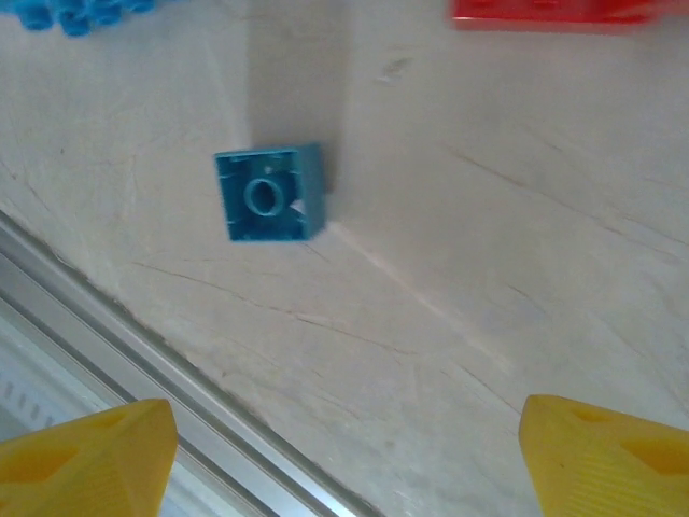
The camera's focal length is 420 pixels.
The estimated depth of the small blue brick at (267, 194) from the camera is 0.149 metres.
The estimated depth of the spot at pixel (683, 288) from the camera is 0.134 metres.
The estimated depth of the spot at pixel (279, 70) from the camera is 0.150 metres.
The estimated depth of the spot at pixel (313, 131) from the camera is 0.153 metres.
The estimated depth of the spot at pixel (495, 377) from the camera is 0.164 metres.
The estimated depth of the spot at pixel (134, 422) from the camera is 0.077 metres.
The depth of the spot at pixel (27, 103) is 0.189 metres.
